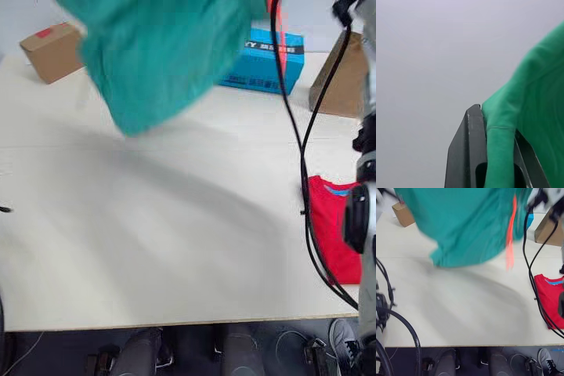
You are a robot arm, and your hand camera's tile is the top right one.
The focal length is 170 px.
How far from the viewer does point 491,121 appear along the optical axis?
0.235ft

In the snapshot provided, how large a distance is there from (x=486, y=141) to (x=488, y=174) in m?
0.012

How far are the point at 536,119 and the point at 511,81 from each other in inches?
1.45

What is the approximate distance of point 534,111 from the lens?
100 millimetres

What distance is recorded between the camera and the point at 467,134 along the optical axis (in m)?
0.069

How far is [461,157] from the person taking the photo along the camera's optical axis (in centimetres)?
6.2

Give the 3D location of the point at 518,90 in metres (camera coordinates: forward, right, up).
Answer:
(0.077, 0.022, 0.002)

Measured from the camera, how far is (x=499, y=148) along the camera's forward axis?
64 mm

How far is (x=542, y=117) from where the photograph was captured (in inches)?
4.12

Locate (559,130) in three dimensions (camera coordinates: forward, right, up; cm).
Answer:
(11.1, 5.7, -2.4)

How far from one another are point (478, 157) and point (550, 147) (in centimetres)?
6.6

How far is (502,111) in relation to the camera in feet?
0.241

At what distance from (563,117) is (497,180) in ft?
0.242

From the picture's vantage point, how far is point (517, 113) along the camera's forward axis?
0.074 metres

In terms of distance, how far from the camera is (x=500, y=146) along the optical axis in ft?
0.212

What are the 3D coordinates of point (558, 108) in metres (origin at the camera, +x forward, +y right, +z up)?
(0.110, 0.055, -0.009)
